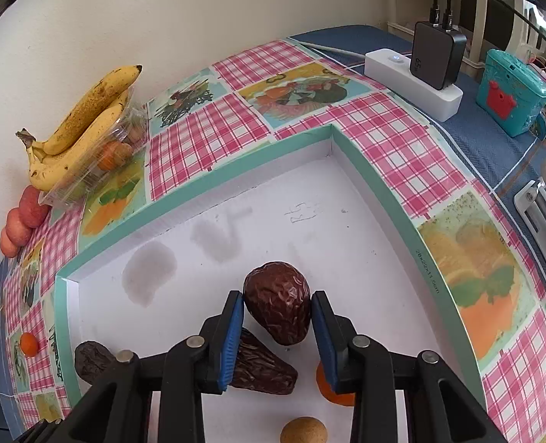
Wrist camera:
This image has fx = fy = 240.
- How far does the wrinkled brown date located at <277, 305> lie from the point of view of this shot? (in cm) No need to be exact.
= 10
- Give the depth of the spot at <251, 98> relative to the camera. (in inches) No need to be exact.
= 9
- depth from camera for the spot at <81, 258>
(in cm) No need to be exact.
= 16
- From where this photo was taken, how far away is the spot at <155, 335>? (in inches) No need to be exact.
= 5
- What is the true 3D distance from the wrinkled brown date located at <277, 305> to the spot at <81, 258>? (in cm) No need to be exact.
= 18
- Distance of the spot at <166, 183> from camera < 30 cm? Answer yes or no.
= yes
